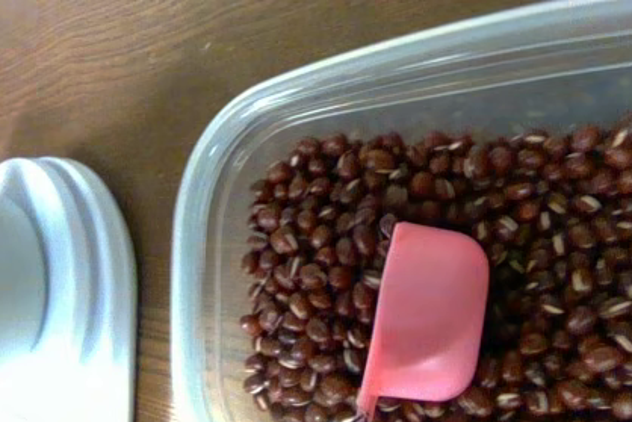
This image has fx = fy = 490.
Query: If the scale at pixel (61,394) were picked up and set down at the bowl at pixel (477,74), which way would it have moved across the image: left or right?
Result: right
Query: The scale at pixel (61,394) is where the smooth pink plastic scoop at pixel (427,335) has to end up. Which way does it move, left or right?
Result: left
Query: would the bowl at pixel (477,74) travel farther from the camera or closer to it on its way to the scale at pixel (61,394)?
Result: farther
